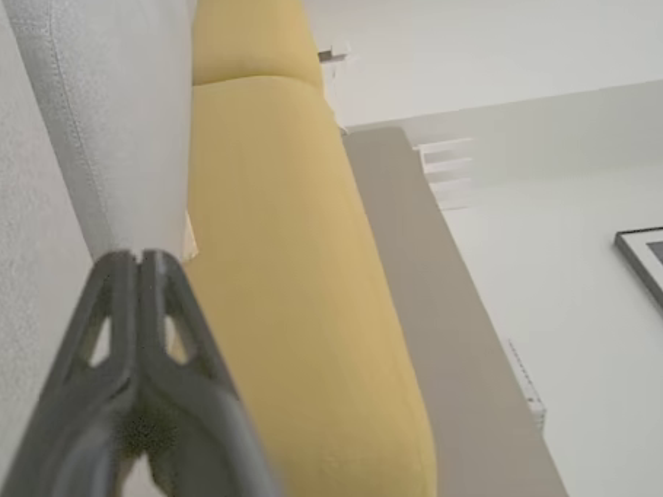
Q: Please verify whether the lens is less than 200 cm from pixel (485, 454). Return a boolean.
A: True
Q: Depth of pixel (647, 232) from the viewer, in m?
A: 2.075 m
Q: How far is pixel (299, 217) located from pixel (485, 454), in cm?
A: 49.0 cm
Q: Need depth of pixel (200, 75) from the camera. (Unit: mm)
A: 1801 mm
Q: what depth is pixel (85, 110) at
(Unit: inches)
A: 25.3 in
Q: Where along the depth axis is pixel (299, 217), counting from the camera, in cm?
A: 129.0 cm
